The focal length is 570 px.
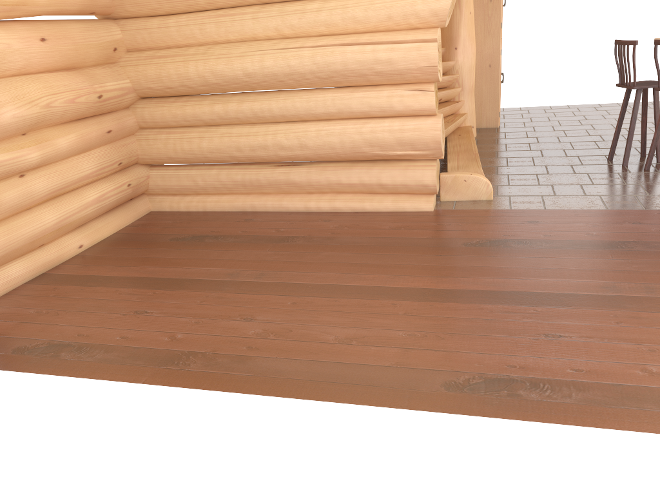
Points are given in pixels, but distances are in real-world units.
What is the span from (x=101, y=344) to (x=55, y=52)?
2780mm

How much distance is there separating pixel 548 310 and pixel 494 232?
1.39 metres

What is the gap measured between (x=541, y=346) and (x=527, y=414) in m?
0.61

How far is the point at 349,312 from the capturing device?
145 inches

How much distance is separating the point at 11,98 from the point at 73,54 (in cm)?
95

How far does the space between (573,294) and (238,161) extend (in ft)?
11.6

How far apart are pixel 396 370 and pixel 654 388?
1.23m

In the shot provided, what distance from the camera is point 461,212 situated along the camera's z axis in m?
5.33

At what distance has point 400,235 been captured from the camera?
4.90 metres

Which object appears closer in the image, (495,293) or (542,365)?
(542,365)

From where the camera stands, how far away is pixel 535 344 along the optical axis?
3148 mm

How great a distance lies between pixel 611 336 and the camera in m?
3.16

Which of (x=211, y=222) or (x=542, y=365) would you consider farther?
(x=211, y=222)

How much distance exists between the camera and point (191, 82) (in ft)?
18.2

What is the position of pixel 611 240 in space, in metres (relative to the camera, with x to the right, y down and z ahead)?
(2.18, -0.06, 4.42)

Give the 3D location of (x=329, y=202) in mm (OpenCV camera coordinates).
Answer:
(-3, -451, 5670)

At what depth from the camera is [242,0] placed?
5331 mm

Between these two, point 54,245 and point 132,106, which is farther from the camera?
point 132,106

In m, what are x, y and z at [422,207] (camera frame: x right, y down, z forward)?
(0.88, -0.38, 5.44)

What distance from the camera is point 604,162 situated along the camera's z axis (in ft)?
21.4

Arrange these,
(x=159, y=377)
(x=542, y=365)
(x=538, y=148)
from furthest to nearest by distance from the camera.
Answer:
(x=538, y=148) → (x=159, y=377) → (x=542, y=365)

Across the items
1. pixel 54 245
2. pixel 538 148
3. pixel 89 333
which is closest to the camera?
pixel 89 333

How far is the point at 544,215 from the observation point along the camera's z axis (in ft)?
16.6
